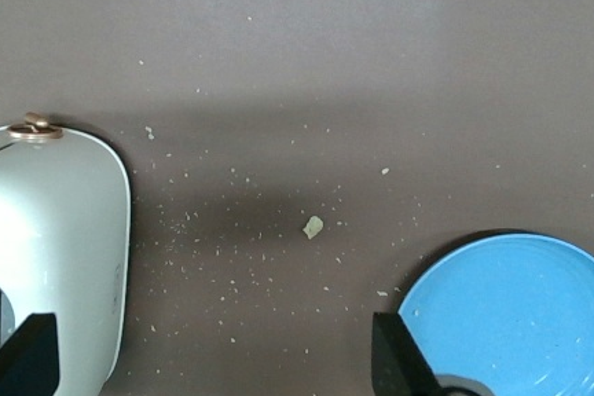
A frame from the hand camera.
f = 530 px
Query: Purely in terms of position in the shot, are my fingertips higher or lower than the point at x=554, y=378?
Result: higher
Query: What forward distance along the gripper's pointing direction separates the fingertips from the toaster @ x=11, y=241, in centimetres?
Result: 12.0
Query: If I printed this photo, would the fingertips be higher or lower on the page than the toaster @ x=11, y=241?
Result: lower
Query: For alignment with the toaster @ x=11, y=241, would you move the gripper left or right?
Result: left
